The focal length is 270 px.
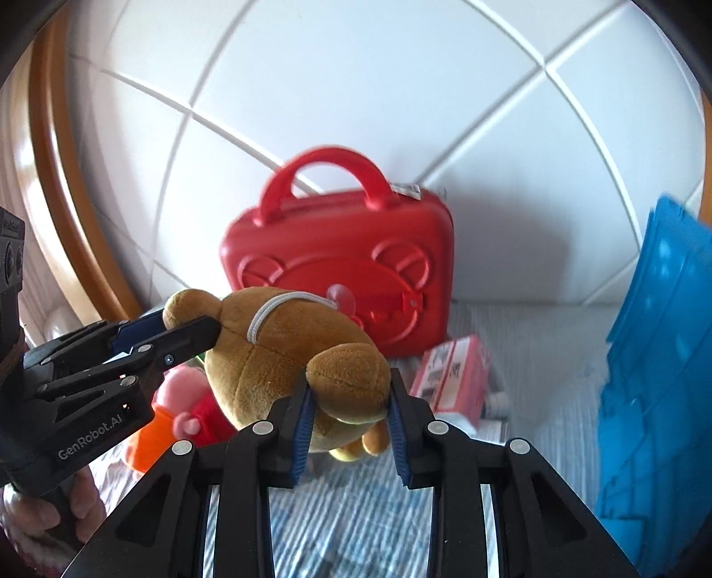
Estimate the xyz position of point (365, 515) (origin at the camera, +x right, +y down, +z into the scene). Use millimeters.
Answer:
(16, 235, 240)

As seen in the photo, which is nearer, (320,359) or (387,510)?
(320,359)

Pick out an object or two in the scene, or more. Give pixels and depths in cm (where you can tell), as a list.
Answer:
- blue plastic basket [659,378]
- pink pig plush [192,400]: 28.9 cm
- bear [276,356]: 12.6 cm
- striped cloth [347,511]: 24.5 cm
- pink box [454,378]: 27.7 cm

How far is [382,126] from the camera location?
337mm

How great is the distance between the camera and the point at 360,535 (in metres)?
0.22

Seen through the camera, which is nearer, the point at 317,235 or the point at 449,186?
the point at 317,235

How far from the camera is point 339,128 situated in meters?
0.35

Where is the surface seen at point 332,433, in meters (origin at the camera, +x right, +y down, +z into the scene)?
(-0.009, 0.066, 0.128)

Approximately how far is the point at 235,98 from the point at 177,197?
25.4 cm

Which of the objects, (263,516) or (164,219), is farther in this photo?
(164,219)

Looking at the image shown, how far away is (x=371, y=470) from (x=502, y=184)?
441 millimetres

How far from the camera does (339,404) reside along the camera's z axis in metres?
0.10

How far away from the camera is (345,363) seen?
10.5 cm

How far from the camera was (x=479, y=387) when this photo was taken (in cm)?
27.7

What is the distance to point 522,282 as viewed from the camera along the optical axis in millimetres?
446

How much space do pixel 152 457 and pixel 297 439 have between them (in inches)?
11.57

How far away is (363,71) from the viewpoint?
286 millimetres

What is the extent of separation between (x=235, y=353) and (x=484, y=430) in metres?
0.28
